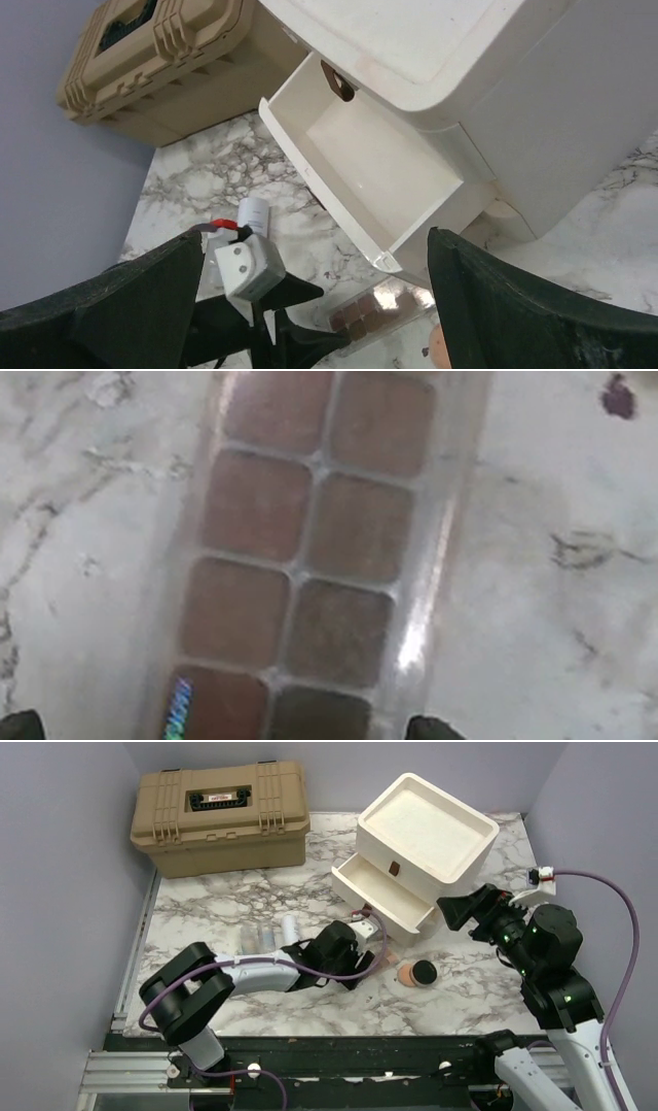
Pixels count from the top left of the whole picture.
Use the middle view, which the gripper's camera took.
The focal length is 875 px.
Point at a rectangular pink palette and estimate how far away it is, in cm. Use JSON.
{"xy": [323, 450], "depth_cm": 17.2}
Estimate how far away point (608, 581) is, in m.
0.184
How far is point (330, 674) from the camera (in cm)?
17.4
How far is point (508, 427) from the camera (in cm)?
18.0
